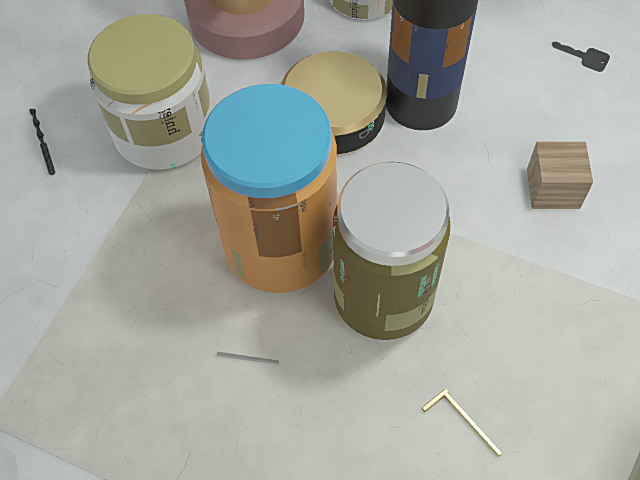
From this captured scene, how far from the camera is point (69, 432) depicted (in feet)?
1.78

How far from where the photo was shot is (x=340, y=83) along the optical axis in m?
0.64

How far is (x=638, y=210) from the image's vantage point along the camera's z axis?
0.62 metres

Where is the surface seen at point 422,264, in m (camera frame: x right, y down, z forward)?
(0.060, 0.014, 0.478)

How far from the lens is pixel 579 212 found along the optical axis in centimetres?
61.8

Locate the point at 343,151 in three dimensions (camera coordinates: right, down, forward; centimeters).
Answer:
(1.9, -7.0, 64.1)

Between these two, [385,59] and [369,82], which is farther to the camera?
[385,59]

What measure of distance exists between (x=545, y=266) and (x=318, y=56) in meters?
0.24

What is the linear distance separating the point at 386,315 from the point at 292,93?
154 millimetres

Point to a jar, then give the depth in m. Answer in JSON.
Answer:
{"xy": [389, 248], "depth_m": 0.463}

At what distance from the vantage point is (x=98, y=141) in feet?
2.17

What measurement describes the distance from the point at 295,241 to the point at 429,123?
19.1cm

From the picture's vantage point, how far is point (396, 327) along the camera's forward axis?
545 mm

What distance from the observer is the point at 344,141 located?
0.63m

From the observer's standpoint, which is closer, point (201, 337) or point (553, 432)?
point (553, 432)

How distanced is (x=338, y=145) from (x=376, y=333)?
0.16 meters

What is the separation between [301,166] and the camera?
472mm

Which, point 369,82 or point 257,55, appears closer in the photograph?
point 369,82
